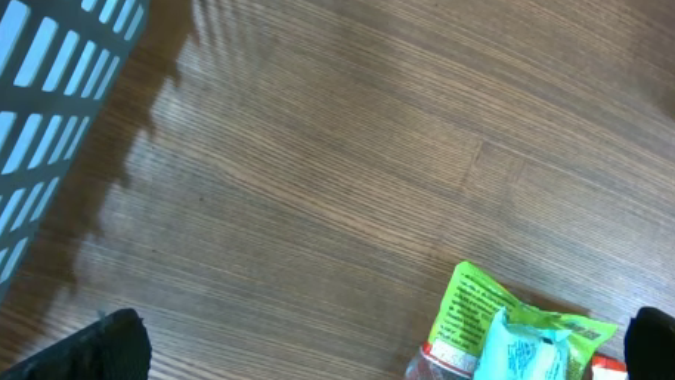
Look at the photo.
The distance between the lens and the point at (x=330, y=352) is 34.9 centimeters.
The distance of the point at (x=96, y=132) from the point at (x=359, y=142) is about 17.0 centimeters.
The point at (x=194, y=65) appears at a camera distance of 32.5 centimeters.
